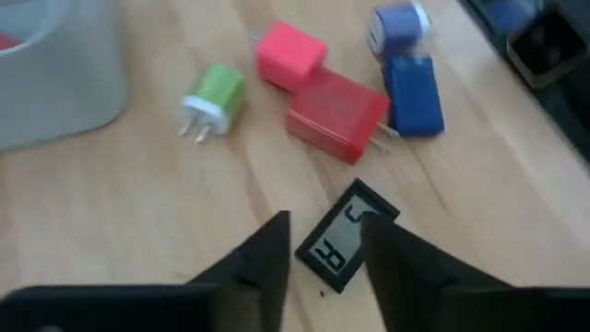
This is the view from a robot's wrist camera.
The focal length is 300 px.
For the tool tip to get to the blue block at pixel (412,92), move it 7 cm right, 3 cm up and 13 cm forward.
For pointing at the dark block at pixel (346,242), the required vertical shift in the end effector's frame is down.
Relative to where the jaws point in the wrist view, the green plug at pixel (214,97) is 3 cm up.
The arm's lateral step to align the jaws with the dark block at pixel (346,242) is 2 cm right.
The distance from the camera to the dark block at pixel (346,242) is 19 cm.
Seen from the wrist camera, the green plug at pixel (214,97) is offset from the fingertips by 6 cm left.
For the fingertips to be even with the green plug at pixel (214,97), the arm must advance 10 cm.
